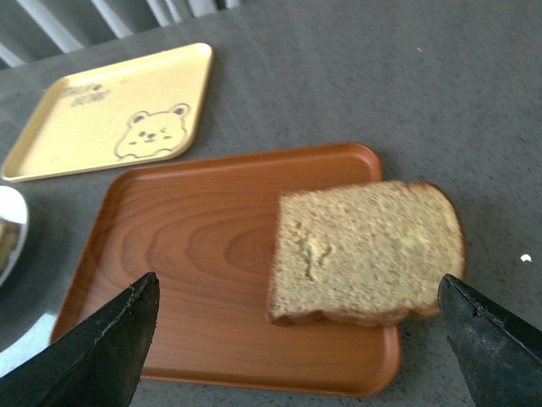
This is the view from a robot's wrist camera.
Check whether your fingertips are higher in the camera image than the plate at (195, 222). no
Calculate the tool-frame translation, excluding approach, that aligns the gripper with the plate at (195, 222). 8.6 cm to the left, 11.6 cm down
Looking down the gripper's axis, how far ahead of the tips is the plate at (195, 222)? 21.4 cm
